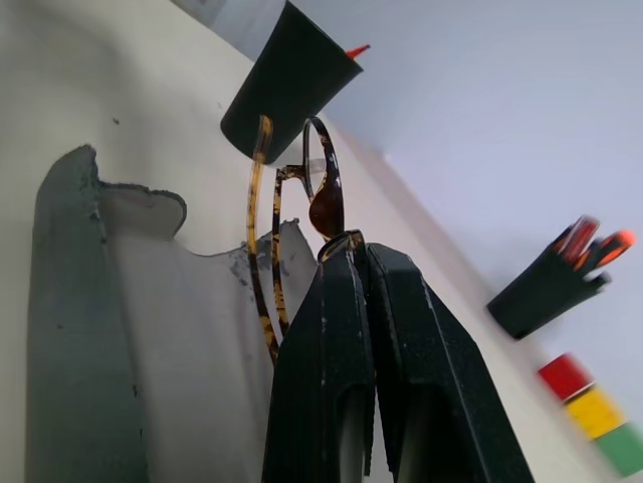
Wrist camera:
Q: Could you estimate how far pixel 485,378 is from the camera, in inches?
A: 2.4 in
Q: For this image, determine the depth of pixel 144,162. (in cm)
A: 21.7 cm
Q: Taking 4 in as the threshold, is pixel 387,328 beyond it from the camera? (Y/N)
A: N
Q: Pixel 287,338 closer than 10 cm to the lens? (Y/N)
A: Y
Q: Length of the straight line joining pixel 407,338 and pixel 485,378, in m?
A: 0.013 m
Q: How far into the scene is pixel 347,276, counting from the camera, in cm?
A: 7.6 cm
